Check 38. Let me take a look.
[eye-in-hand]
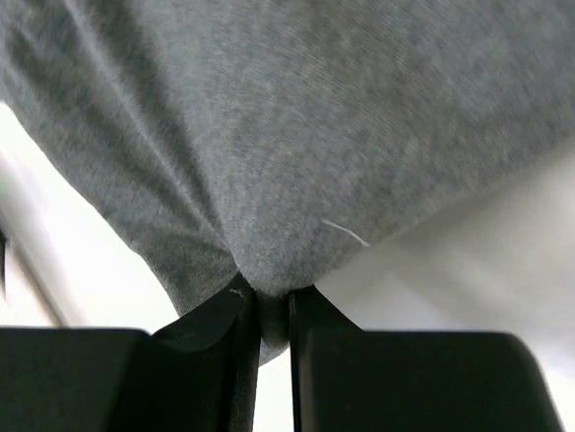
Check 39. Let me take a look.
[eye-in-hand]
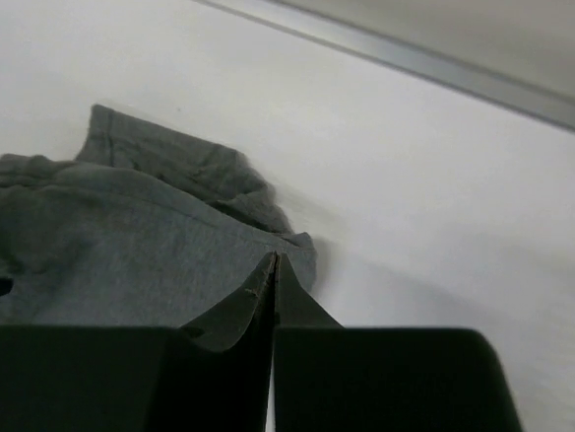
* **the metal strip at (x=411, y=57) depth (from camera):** 33.5 centimetres.
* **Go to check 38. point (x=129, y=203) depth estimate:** 18.3 centimetres.
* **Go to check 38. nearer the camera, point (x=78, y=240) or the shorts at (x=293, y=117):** The shorts at (x=293, y=117).
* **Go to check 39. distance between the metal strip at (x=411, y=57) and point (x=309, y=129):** 11.1 centimetres.
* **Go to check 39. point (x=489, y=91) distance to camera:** 32.3 centimetres.
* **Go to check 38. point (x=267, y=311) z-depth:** 11.5 centimetres.
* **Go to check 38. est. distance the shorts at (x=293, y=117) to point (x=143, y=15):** 9.2 centimetres.
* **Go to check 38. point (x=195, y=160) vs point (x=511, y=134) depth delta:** 4.5 centimetres.
